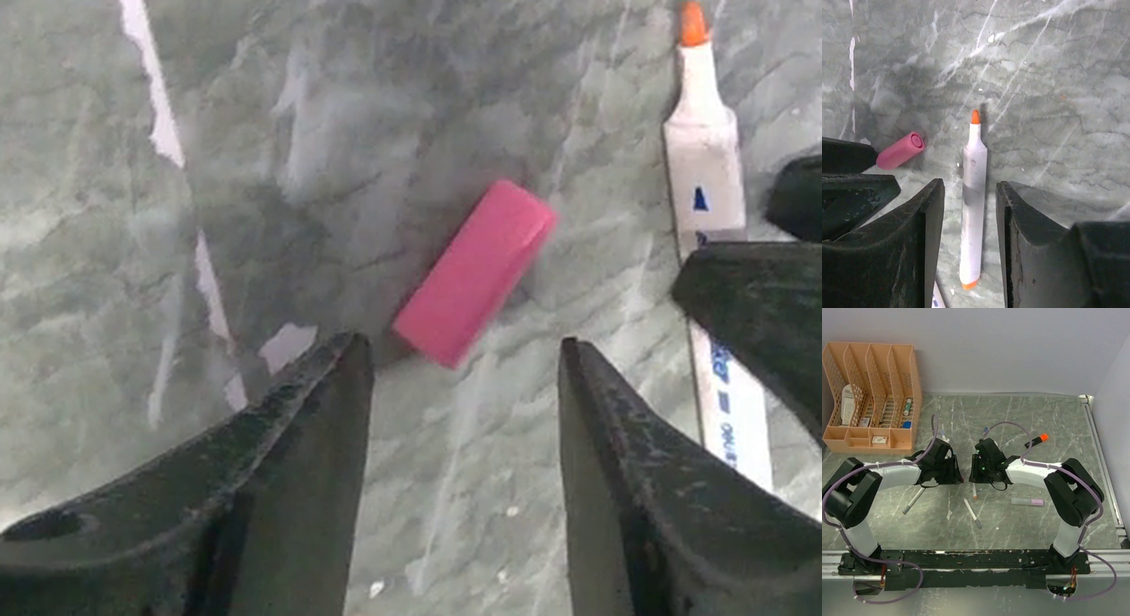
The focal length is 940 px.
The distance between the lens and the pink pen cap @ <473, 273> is 0.148m.
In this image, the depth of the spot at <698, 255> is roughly 0.151m.
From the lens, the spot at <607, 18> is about 0.149m away.
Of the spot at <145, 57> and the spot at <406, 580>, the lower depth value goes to the spot at <145, 57>.
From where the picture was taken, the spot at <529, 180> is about 0.155m away.
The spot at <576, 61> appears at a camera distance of 0.150m.
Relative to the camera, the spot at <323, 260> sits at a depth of 0.147m.
